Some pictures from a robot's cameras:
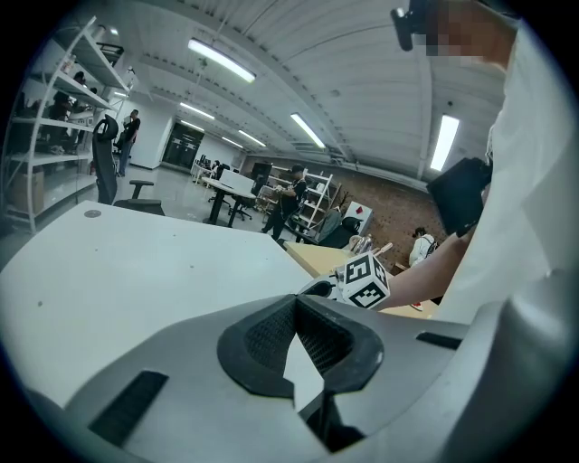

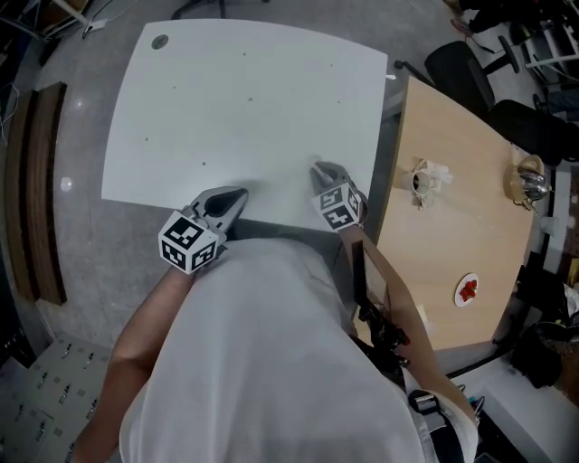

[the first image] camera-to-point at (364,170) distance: 3.24 metres
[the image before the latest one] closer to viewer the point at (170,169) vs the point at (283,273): the point at (283,273)
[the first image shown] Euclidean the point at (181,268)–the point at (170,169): 7.00 metres
